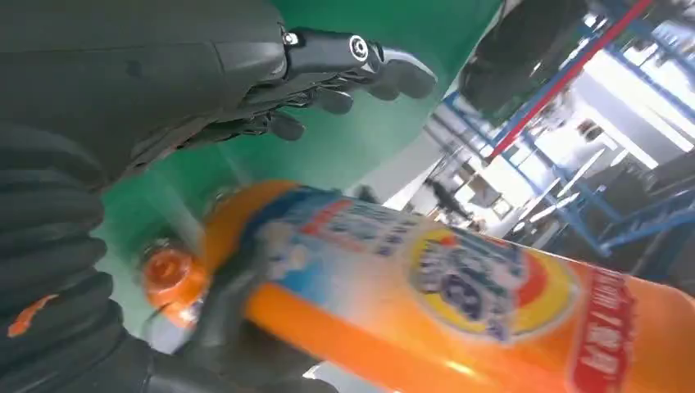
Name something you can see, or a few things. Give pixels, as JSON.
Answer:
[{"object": "labelled bottle", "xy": [459, 286]}]

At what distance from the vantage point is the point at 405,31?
0.431 meters
